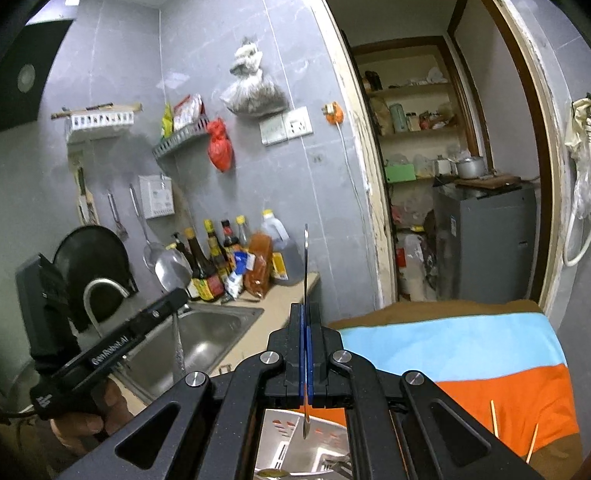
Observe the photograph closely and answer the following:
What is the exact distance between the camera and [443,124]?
4.819 feet

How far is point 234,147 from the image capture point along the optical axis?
789mm

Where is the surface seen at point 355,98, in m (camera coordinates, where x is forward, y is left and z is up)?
(0.600, -0.175, 0.422)

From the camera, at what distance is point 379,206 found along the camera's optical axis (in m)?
0.690

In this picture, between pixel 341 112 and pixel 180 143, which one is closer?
pixel 341 112

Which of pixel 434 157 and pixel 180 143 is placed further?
pixel 434 157

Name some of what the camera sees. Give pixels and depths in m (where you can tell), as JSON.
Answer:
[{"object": "thin metal utensil", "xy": [306, 258]}, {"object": "striped cloth", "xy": [471, 359], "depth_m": 0.282}, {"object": "white utensil basket", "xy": [298, 444]}]

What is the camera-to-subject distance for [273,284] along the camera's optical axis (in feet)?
2.640

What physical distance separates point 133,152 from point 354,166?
816 mm

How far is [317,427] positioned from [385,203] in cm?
65.0

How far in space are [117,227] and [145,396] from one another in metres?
0.567

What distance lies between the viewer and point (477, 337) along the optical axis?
31.6cm

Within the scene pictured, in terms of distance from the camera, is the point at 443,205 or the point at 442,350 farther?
the point at 443,205

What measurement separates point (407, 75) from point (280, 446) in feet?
7.519

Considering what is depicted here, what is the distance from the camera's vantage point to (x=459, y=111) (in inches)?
52.84

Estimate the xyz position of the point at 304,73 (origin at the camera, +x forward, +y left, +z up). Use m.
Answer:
(0.611, -0.026, 0.522)

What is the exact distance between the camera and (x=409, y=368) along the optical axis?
0.322m

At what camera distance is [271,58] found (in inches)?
24.56
